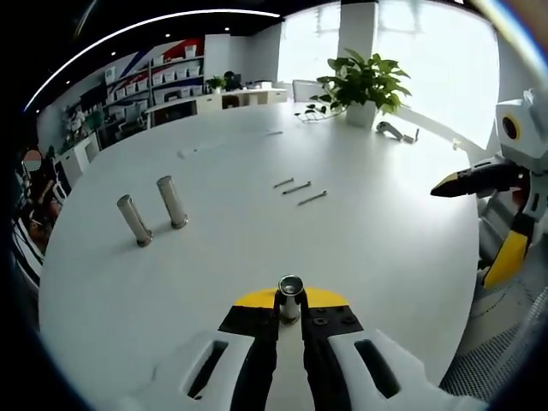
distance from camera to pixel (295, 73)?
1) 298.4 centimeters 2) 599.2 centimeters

1) 298.4 centimeters

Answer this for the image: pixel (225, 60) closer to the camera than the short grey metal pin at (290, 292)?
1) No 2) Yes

1) No

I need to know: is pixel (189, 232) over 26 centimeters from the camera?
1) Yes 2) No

2) No

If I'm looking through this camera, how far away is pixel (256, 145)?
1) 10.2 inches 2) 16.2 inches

2) 16.2 inches

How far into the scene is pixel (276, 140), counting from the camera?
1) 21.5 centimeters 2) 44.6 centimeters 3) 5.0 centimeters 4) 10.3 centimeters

2) 44.6 centimeters

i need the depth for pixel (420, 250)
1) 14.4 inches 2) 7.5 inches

2) 7.5 inches

